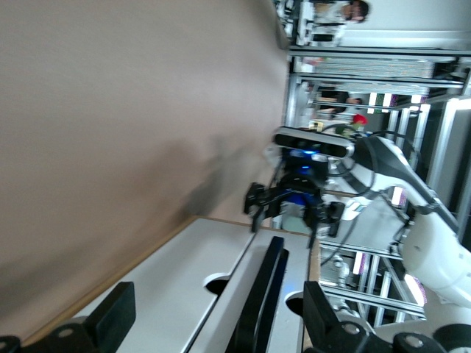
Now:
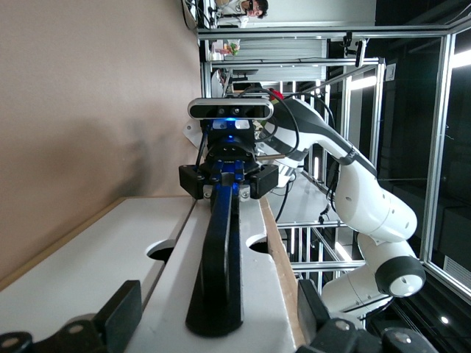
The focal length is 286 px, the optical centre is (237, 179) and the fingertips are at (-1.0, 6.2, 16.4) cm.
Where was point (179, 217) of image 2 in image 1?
[240, 245]
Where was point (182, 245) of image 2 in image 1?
[233, 284]
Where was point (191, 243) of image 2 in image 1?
[241, 284]
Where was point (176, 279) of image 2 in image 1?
[220, 322]
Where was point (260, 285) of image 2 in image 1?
[283, 349]
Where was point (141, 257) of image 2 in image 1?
[199, 288]
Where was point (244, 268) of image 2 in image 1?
[276, 326]
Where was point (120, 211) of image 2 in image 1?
[190, 231]
